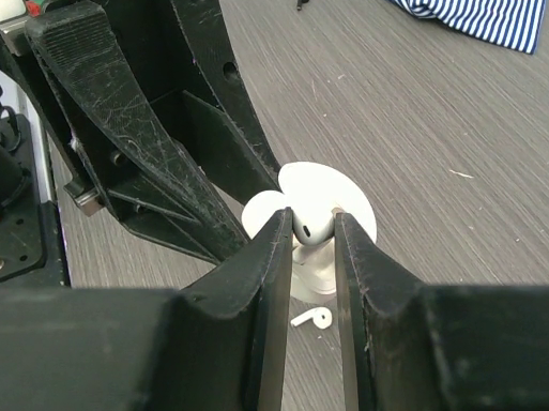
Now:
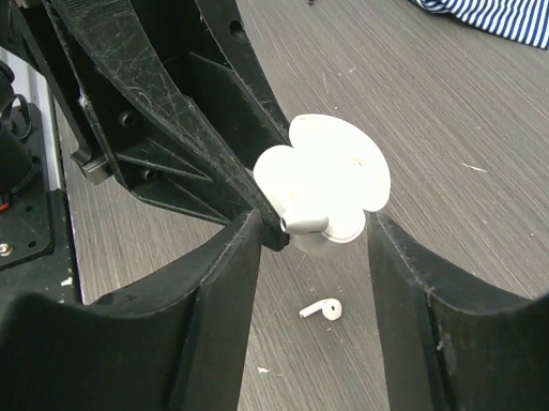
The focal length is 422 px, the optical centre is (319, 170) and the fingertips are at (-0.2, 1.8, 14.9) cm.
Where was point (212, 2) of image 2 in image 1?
[205, 45]
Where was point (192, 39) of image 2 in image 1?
[185, 78]
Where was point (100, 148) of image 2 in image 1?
[92, 182]
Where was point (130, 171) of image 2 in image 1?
[121, 205]
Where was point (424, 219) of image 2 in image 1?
[412, 227]
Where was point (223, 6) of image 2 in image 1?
[216, 49]
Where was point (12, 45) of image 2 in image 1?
[6, 71]
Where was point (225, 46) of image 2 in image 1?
[217, 89]
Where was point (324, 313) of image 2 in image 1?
[315, 322]
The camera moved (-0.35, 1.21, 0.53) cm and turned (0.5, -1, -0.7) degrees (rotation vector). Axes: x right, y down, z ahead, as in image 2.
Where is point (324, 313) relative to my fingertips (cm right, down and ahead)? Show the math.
Match in image 1: (315, 322)
Lens distortion: small
Without the rotation = (315, 322) rotated by (-0.5, 1, 0.7) degrees = (320, 326)
Disparity in y = 326 - 313 = 13 px
Pixels from centre = 326 - 170 = 156 px
Depth = (focal length · move down - pixels from centre · move ahead) / disparity = (422 · 1.21 - 156 · 0.53) / 13 = (510.62 - 82.68) / 13 = 427.94 / 13 = 32.9 cm
Right of the camera = (x - centre x) · depth / focal length = (324 - 319) · 32.9 / 422 = 0.4 cm
Down from the camera = (y - centre y) · depth / focal length = (313 - 170) · 32.9 / 422 = 11.1 cm
From the fingertips = (right, down, depth) - fingertips = (0.4, 11.1, 32.9) - (-0.2, 1.8, 14.9) = (0.6, 9.3, 18.0) cm
Between the fingers? no
